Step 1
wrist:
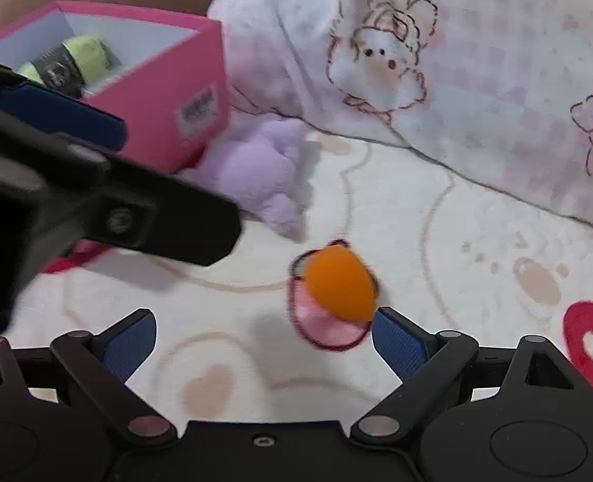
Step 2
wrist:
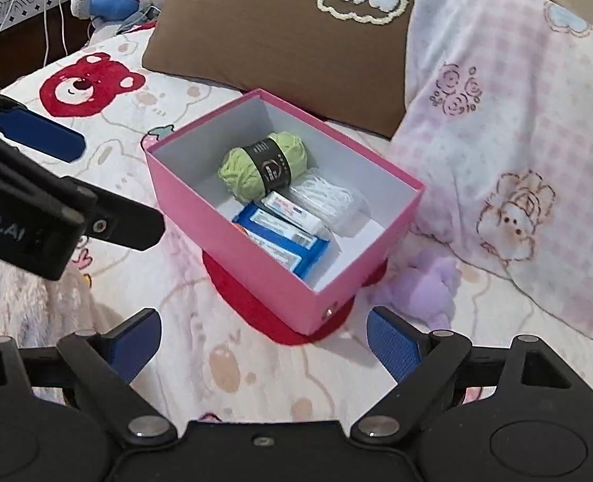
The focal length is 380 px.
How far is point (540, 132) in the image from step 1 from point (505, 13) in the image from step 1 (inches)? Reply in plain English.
Roughly 4.0 in in a straight line.

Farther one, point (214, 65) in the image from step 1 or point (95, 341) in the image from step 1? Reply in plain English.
Point (214, 65) in the image from step 1 is deeper.

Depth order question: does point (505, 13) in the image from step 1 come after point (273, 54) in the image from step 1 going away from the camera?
No.

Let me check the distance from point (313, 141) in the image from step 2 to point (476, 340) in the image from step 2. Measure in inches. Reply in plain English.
I get 13.1 in.

